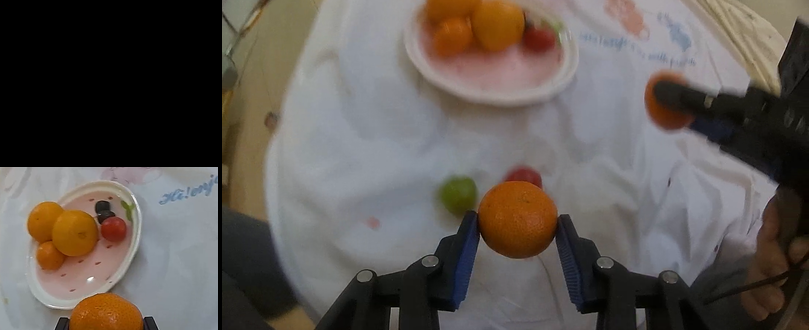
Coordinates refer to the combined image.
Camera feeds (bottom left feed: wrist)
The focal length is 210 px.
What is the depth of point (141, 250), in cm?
24.2
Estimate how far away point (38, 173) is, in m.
0.42
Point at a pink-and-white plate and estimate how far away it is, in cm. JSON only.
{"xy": [81, 282], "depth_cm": 28.2}
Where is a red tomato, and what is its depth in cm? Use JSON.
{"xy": [114, 229], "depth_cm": 25.2}
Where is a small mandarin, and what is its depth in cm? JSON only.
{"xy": [49, 256], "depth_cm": 28.6}
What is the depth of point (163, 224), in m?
0.24
